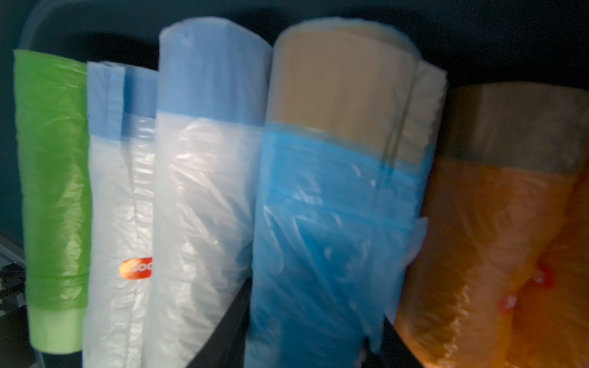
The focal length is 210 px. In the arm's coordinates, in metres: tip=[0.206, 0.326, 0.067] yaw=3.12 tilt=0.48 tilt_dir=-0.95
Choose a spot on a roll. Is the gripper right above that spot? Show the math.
Roll: at (121, 86)
Going straight down, the gripper lands at: (304, 295)
Gap right in the image ≈ -0.069 m
Gap up in the image ≈ 0.085 m
Image right, in the arm's axes = (cos(yaw), sin(yaw)) = (cos(3.12), sin(3.12)) = (-1.000, 0.022)
Image up, in the arm's axes = (-sin(yaw), cos(yaw)) = (-0.022, -1.000)
Move = gap right × image right + gap up × image up = -0.069 × (-1.000, 0.022) + 0.085 × (-0.022, -1.000) = (0.067, -0.087) m
Target = tip + move = (0.206, 0.326) + (0.067, -0.087) = (0.273, 0.239) m
Length of the move = √(0.067² + (-0.087)²) = 0.110 m
Lined up (within 0.02 m)? 0.110 ≥ 0.02, so no
